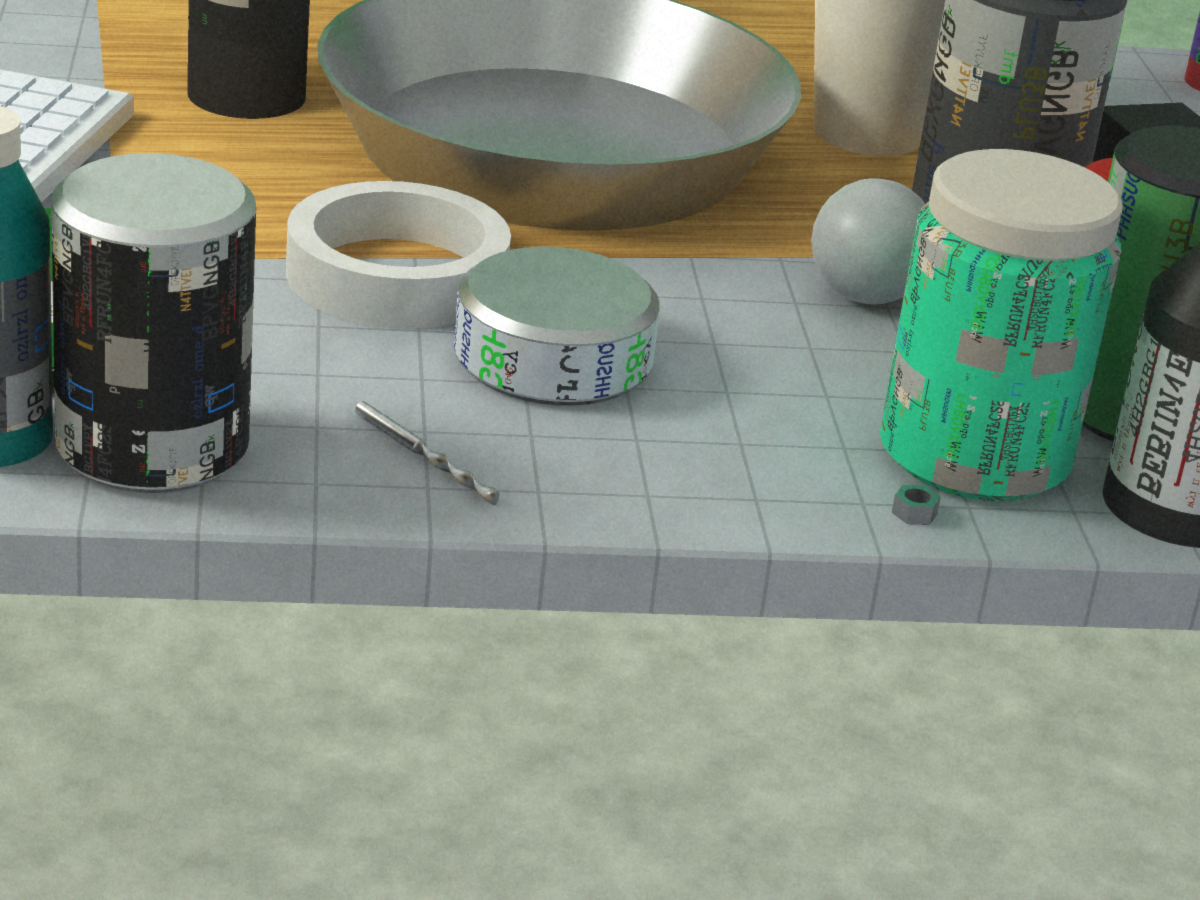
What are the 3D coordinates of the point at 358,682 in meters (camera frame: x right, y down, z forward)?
(-0.227, 0.218, 2.339)

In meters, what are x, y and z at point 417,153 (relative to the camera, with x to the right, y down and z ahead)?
(-0.085, -0.138, 1.157)

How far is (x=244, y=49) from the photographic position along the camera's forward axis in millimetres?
1229

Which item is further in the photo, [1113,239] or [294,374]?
[294,374]

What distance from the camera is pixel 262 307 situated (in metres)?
1.077

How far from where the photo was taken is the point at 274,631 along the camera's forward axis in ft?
7.862

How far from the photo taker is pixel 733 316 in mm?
1113

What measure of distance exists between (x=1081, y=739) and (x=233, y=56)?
139.1 centimetres

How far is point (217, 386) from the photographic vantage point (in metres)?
0.925

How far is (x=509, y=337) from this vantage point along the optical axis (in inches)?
39.86

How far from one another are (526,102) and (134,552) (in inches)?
17.78

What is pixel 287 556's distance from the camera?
36.42 inches

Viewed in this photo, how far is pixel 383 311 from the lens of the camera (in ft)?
3.502

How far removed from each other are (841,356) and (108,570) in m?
0.344

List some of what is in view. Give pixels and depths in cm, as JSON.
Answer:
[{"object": "nut", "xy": [916, 504], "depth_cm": 97.1}, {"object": "can", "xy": [556, 325], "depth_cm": 101.3}]

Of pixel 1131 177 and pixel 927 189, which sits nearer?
pixel 1131 177

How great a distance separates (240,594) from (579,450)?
0.500ft

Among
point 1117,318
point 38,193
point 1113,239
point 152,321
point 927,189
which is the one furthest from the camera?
point 927,189
